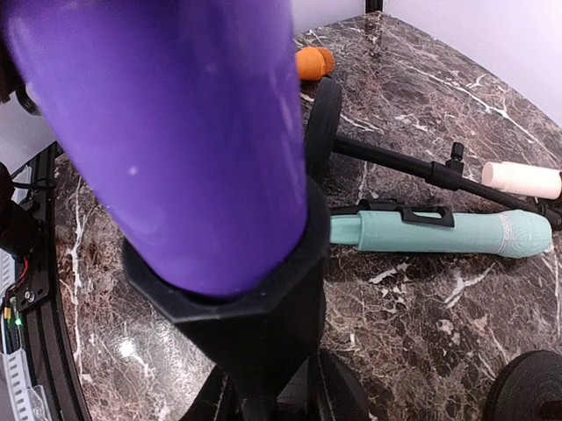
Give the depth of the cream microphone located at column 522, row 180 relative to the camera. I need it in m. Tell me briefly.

The depth is 0.223 metres.

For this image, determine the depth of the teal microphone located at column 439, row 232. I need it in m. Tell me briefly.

Approximately 0.209 metres.

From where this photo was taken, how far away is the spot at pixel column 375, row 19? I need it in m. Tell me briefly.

It's roughly 0.496 metres from the lens.

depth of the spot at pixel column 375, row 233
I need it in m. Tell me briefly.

Depth: 0.216 metres.

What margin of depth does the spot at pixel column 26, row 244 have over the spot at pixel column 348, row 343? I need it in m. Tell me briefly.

0.078 metres farther.

